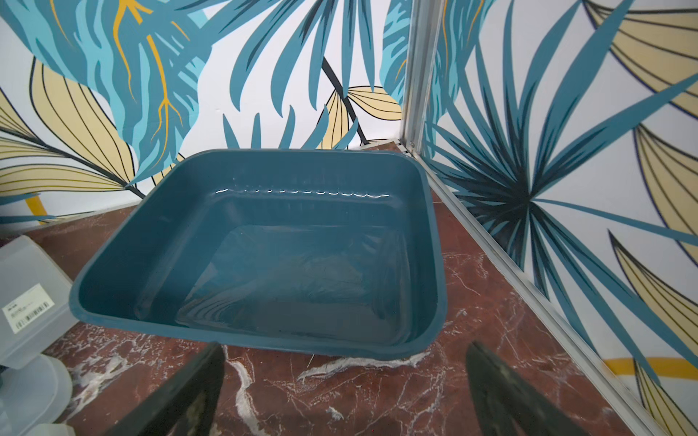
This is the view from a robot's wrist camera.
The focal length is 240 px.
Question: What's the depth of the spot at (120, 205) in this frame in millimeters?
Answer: Approx. 449 mm.

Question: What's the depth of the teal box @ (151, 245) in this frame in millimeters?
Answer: Approx. 308 mm.

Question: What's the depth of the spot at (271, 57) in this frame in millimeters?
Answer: Approx. 385 mm.

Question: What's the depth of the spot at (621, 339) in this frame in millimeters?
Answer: Approx. 247 mm.

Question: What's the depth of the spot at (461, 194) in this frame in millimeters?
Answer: Approx. 432 mm.

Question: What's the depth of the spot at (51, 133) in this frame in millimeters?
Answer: Approx. 362 mm.

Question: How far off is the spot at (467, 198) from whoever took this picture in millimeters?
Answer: Approx. 421 mm.

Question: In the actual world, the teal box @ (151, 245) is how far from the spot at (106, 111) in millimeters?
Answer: Approx. 219 mm.

